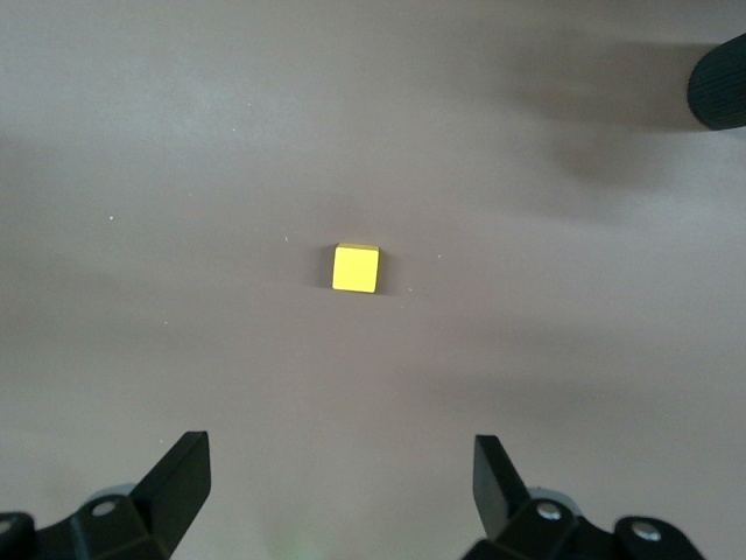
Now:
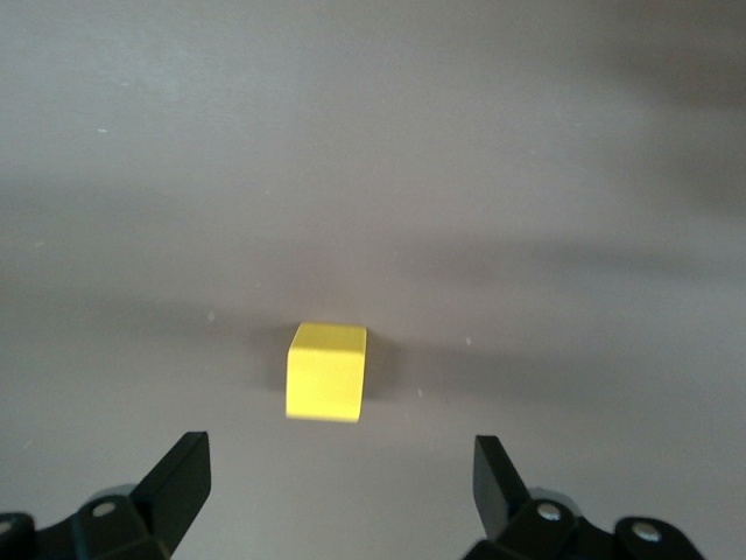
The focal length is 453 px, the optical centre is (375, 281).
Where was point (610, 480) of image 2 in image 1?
[531, 353]
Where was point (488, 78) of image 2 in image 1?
[449, 104]
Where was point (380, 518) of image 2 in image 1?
[384, 378]
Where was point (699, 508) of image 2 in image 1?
[589, 375]
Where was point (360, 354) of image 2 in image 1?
[376, 251]
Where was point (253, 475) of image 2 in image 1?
[304, 345]
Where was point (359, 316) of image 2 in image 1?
[374, 240]
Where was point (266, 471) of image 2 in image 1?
[312, 343]
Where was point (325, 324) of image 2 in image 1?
[354, 244]
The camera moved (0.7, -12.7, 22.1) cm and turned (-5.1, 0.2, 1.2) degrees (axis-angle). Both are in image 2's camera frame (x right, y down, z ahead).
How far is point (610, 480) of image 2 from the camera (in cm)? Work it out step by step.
Same point in image 1: (531, 353)
Lens distortion: small
Corrected for the turn = (531, 353) rotated by (5.1, -0.2, -1.2) degrees = (529, 309)
Disparity in y = 309 - 480 = -171 px
Pixels from centre = 309 - 281 = 28 px
Depth = (focal length · move down - pixels from centre · move ahead) / disparity = (453 · (-12.7) - 28 · 22.1) / (-171) = (-5753.1 - 618.8) / (-171) = -6371.9 / (-171) = 37.3 cm
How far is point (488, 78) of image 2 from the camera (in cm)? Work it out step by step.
Same point in image 1: (449, 104)
Lens distortion: small
Corrected for the turn = (449, 104) rotated by (5.1, -0.2, -1.2) degrees = (446, 54)
Disparity in x = 446 - 488 = -42 px
Pixels from centre = 446 - 375 = 71 px
Depth = (focal length · move right - pixels from centre · move ahead) / disparity = (453 · 0.7 - 71 · 22.1) / (-42) = (317.1 - 1569.1) / (-42) = -1252 / (-42) = 29.8 cm
